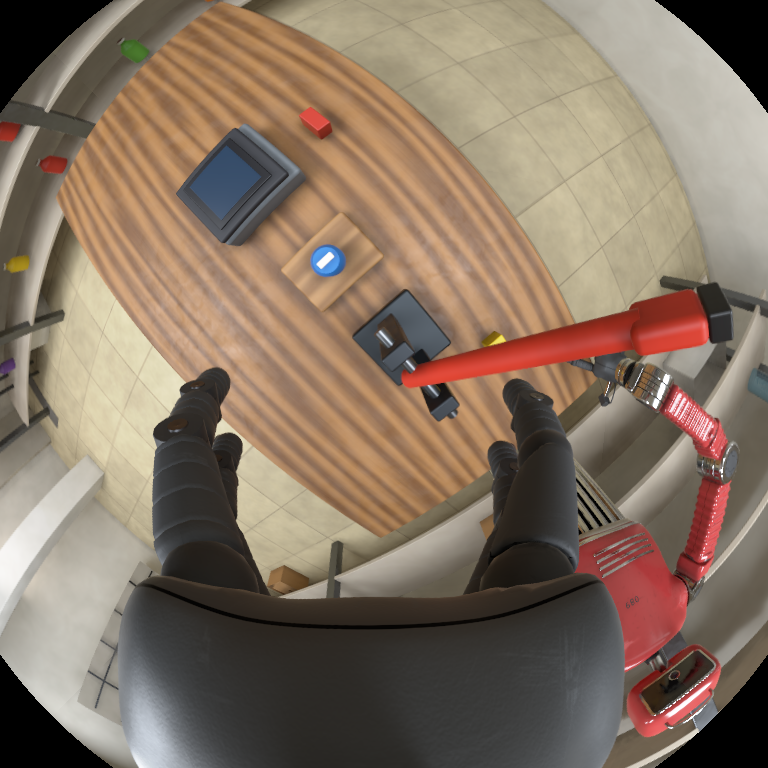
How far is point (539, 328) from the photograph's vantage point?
0.561 metres

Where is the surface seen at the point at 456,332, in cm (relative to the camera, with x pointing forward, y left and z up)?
(55.9, -14.8, 10.5)

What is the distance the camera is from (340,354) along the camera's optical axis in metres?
0.567

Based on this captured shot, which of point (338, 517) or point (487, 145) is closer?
point (487, 145)

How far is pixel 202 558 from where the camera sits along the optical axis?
34 millimetres

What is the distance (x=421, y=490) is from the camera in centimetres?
71.9

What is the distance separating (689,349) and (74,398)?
14.781 feet

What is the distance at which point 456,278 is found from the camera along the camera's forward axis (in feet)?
1.697

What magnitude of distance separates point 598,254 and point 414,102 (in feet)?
4.311

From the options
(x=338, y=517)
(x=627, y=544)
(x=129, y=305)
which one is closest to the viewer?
(x=627, y=544)

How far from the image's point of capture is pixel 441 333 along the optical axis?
529 mm

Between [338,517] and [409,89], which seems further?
[338,517]

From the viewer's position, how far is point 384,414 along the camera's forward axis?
62.4 centimetres

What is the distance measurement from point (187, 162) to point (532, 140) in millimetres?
1584

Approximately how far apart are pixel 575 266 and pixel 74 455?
458.8 cm

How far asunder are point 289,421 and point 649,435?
218.9cm

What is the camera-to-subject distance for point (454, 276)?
0.516 meters

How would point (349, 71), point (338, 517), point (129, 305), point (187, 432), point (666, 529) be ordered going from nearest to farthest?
point (187, 432), point (349, 71), point (129, 305), point (666, 529), point (338, 517)

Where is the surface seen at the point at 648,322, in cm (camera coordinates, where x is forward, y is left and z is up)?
(12.0, -16.7, 3.9)

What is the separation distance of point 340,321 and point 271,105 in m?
0.514

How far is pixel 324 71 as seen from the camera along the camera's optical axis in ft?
1.049

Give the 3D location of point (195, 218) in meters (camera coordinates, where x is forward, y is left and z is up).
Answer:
(0.433, 0.398, 0.349)

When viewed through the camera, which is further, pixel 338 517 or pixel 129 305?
pixel 338 517
